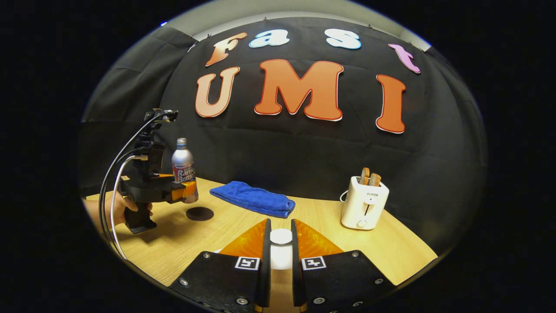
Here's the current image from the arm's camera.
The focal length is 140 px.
Question: I want to know how far the teacup lid seen at 281,237 is from the surface at 282,168.
[A] 438 cm
[B] 47 cm
[C] 99 cm
[D] 208 cm
Answer: B

Question: I want to know how far the white toaster seen at 364,203 is from the camera.
[A] 14 cm
[B] 31 cm
Answer: B

Question: Distance from camera: which is greater, the folded blue cloth seen at 253,198 or the teacup lid seen at 281,237?
[A] the folded blue cloth
[B] the teacup lid
Answer: A

Question: What's the front-to-back distance from the surface at 369,189 to the surface at 316,94, relative to the camera?
[A] 17 cm
[B] 9 cm
Answer: A

Question: Which object has the greater depth, the dark round coaster seen at 200,214 or the surface at 282,168?
[A] the surface at 282,168
[B] the dark round coaster seen at 200,214
Answer: A

